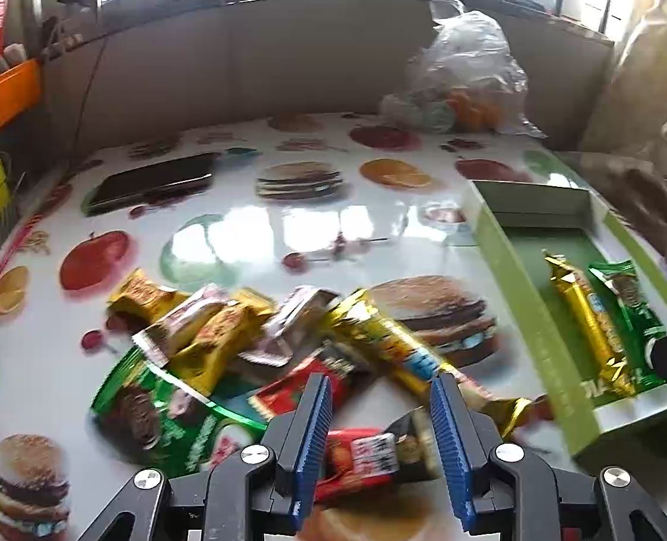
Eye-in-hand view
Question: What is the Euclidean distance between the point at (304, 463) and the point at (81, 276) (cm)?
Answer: Approximately 31.0 cm.

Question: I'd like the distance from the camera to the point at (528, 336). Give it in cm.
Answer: Depth: 21.3 cm.

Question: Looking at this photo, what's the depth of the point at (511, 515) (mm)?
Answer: 56 mm, roughly.

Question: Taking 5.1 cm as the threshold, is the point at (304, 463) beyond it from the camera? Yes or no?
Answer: Yes

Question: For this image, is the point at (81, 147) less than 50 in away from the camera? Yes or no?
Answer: Yes

